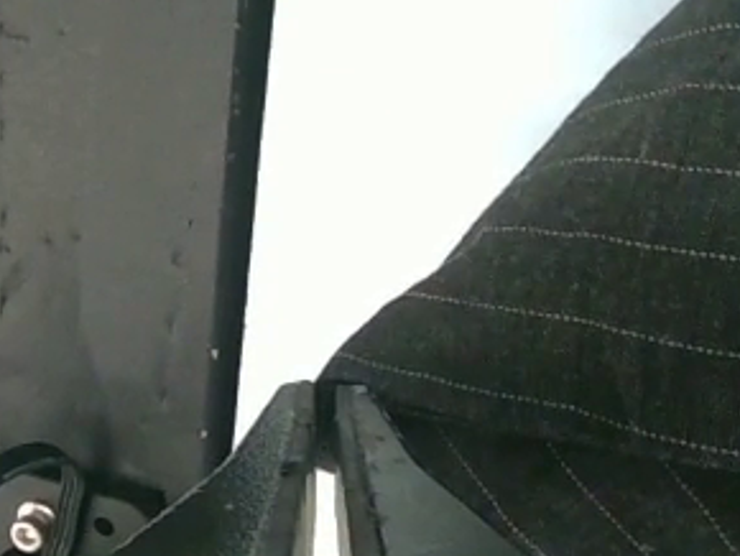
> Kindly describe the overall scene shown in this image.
A pair of dark gripper jaws appears at the bottom of the view, meeting the edge of a dark fabric with thin pale stripes. A worn, dark grey panel stands on the left, and the area between it and the fabric is bright white.
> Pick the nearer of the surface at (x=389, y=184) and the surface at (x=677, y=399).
The surface at (x=677, y=399)
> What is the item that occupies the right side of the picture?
Dark pinstriped fabric
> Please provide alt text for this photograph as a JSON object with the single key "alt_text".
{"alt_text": "Dark gripper jaws at the edge of a dark fabric with thin pale stripes, against a bright white background."}
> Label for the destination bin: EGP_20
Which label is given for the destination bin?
The label given for the destination bin is EGP_20.
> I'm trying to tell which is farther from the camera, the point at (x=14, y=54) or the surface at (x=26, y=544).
The surface at (x=26, y=544)
